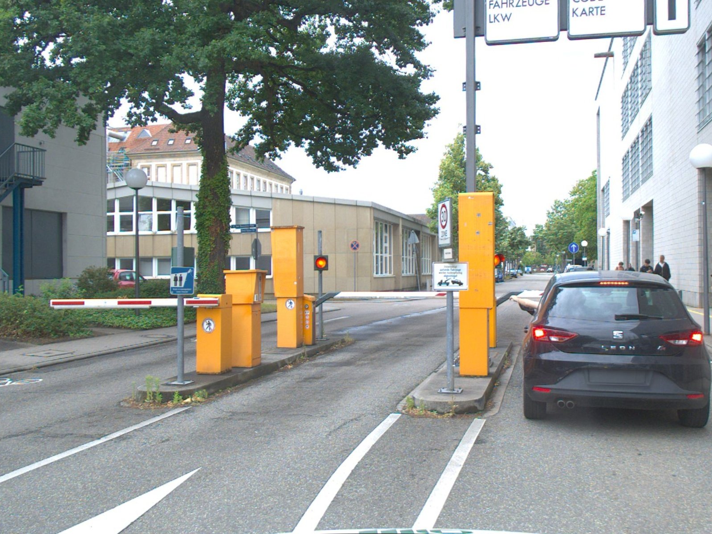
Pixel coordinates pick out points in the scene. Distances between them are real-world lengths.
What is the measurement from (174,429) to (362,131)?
1924 centimetres

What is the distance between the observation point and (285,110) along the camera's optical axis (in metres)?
29.5

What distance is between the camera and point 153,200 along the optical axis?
42.4m

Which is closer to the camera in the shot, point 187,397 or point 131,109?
point 187,397

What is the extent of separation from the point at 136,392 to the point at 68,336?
7.26 metres

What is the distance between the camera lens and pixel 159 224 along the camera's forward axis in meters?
44.2

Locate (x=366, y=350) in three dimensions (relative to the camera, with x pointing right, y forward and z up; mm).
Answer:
(188, 13342, -1475)

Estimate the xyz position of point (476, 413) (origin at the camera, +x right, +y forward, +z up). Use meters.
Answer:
(1.23, 7.32, -1.43)

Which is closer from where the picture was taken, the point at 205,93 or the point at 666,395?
the point at 666,395

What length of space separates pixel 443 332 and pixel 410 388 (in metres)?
7.43

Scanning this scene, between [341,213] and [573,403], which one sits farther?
[341,213]

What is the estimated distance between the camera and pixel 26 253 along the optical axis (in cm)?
2449

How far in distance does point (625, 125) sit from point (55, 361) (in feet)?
144

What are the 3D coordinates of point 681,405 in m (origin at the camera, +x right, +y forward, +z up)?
(2.88, 6.29, -1.17)

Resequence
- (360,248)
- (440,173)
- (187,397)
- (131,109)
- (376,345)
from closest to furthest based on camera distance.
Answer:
1. (187,397)
2. (376,345)
3. (131,109)
4. (360,248)
5. (440,173)

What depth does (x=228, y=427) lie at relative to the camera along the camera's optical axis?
278 inches

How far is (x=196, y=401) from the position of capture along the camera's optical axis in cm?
833

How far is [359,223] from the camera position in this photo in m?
39.1

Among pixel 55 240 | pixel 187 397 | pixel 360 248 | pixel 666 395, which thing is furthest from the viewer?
pixel 360 248

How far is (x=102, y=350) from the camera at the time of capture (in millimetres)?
14101

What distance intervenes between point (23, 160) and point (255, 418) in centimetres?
2005

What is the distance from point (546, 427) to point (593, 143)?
252 feet

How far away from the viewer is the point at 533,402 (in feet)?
22.8
